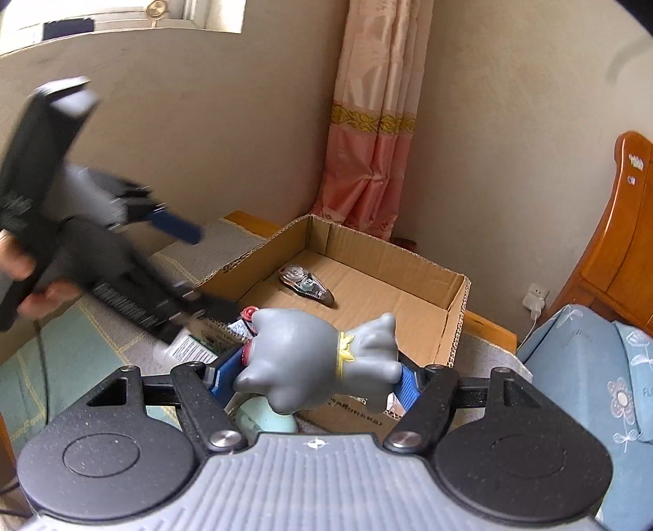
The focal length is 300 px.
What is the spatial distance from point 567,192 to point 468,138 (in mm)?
400

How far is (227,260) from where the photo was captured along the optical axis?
447 mm

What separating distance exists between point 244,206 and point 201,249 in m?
0.270

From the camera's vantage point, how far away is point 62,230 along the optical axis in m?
0.115

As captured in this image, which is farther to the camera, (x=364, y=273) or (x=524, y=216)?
(x=524, y=216)

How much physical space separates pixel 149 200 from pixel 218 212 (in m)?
0.426

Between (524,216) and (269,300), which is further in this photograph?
(524,216)

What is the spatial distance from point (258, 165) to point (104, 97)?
1.349 ft

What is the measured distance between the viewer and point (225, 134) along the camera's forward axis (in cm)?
53.6

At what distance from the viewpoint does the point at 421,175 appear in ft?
3.316

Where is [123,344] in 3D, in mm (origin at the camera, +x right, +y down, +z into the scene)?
(-229, 77, 306)

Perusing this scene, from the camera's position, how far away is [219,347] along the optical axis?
10.86 inches

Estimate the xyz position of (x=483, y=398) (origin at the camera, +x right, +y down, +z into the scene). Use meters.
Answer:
(0.055, 0.038, 0.083)

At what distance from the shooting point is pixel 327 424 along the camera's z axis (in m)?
0.258

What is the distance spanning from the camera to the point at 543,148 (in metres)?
0.717

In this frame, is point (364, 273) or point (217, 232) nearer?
point (364, 273)

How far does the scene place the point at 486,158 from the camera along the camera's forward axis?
2.798 ft
